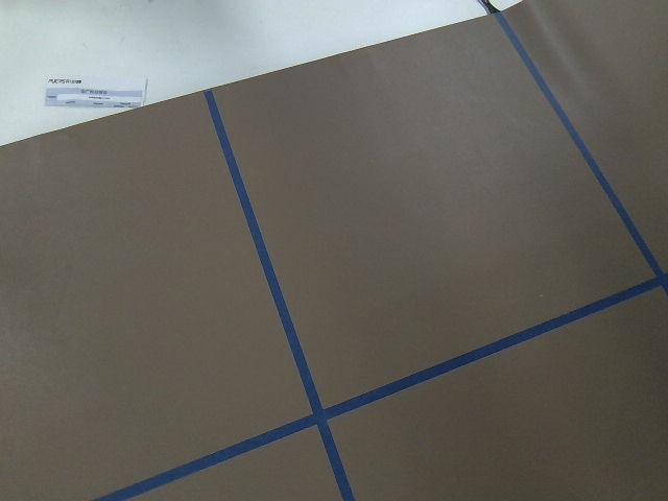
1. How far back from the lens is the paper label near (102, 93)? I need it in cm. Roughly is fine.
70
